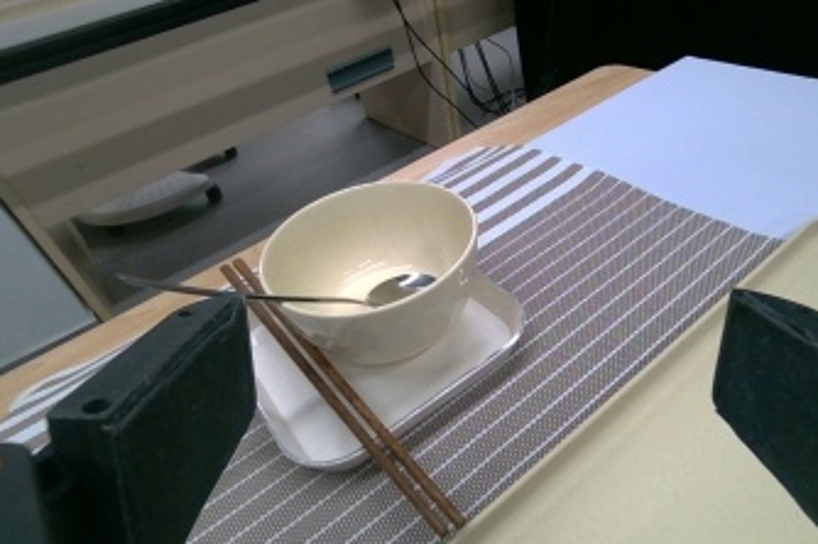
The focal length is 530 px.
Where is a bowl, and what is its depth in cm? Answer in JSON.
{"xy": [383, 229], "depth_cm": 34.1}
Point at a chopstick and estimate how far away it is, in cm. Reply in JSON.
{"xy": [380, 442], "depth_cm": 25.6}
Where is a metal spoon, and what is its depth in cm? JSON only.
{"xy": [405, 280], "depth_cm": 33.6}
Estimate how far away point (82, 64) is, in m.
1.084
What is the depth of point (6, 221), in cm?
111.3
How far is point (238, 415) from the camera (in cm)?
8.7
